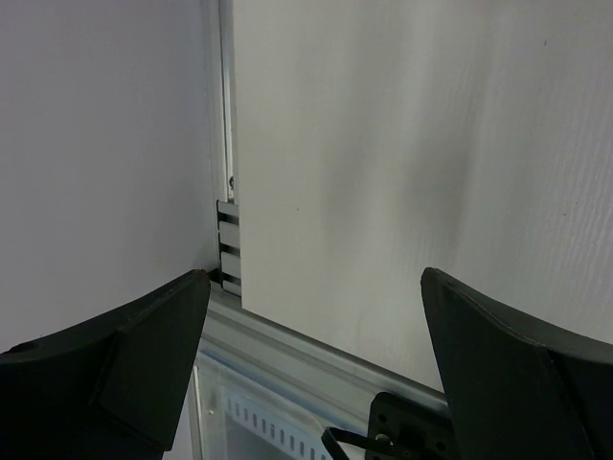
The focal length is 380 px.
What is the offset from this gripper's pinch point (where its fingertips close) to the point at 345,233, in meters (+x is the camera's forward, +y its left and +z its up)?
(0.096, -0.021, 0.017)

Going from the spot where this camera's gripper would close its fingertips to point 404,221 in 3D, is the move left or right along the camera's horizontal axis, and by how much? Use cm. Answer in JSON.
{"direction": "right", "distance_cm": 5.4}

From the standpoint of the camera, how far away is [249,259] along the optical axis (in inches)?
11.90

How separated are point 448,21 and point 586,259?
13.1 cm

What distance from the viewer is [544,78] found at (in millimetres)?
164

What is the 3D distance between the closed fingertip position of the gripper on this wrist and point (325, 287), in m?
0.120

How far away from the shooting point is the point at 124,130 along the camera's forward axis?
0.284m

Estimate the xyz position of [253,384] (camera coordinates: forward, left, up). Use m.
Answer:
(0.340, 0.053, -0.140)

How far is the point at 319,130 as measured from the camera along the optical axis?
0.235 meters

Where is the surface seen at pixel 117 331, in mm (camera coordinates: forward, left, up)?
(85, 45, -23)

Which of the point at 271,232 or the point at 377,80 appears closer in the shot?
the point at 377,80

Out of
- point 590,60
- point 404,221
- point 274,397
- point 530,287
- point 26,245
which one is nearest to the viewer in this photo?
point 590,60

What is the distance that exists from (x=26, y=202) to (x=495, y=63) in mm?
288

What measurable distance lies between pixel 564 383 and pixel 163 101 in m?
0.321

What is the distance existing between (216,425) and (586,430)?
1.320 feet

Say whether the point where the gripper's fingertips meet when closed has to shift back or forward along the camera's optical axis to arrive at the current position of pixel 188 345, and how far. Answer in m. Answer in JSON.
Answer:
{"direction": "back", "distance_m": 0.023}

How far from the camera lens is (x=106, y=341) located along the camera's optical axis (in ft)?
0.263

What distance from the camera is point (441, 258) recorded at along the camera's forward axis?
21.4 cm

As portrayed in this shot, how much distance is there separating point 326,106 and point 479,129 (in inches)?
3.52

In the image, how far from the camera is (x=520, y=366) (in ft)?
0.249

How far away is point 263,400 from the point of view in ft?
1.110

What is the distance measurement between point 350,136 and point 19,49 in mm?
203

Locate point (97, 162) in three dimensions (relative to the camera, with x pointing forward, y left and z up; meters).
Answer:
(0.274, 0.158, 0.050)

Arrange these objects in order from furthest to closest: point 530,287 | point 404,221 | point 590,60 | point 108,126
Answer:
1. point 108,126
2. point 404,221
3. point 530,287
4. point 590,60

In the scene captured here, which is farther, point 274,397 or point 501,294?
point 274,397

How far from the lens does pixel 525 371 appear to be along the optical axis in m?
0.074

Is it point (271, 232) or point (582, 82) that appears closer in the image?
point (582, 82)
